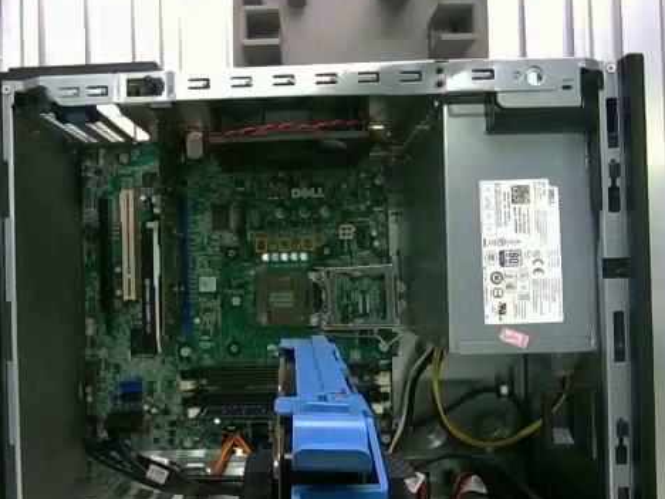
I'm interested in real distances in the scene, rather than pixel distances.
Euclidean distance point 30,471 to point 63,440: 0.074 meters.
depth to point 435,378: 0.425 meters.
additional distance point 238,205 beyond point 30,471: 0.147 meters.
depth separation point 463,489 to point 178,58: 0.078 meters.
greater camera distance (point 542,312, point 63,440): Point 63,440.
